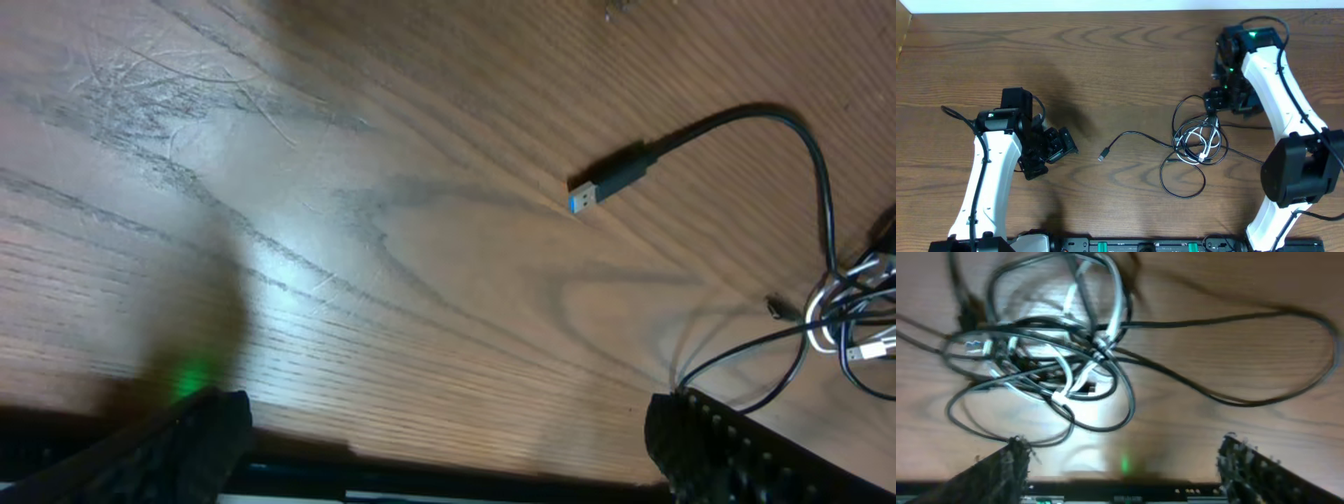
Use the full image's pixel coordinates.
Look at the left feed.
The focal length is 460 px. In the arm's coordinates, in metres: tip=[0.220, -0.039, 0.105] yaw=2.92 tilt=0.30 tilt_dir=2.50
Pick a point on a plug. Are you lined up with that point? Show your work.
Plug: pixel (612, 183)
Spot straight below the gripper: (374, 186)
Error right in the picture ≈ 0.112 m
Error up in the picture ≈ -0.010 m
Picture right, in the arm's axes = (cos(yaw), sin(yaw)) = (cos(2.92), sin(2.92)) = (-0.976, 0.220)
Picture up, in the arm's axes = (-sin(yaw), cos(yaw)) = (-0.220, -0.976)
Move = error right · picture right + error up · picture up = 0.112 · (-0.976, 0.220) + (-0.010) · (-0.220, -0.976) = (-0.107, 0.034) m
Target = tip + move = (0.220, -0.039) + (-0.107, 0.034) = (0.113, -0.005) m
Distance to move = √((-0.107)² + 0.034²) = 0.112 m
Lined up (within 0.02 m)? 0.112 ≥ 0.02, so no
